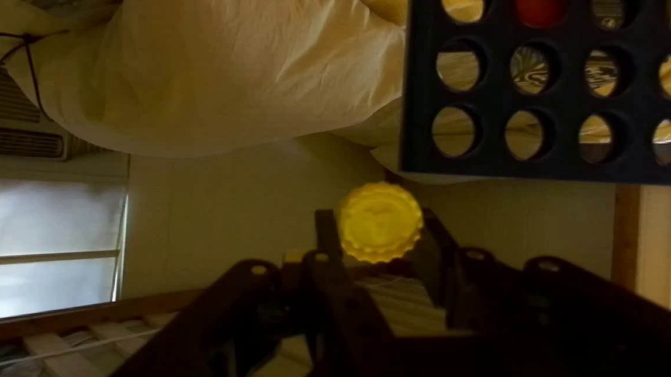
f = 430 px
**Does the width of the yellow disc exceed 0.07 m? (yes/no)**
No.

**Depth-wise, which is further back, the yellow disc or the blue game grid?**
The blue game grid is further.

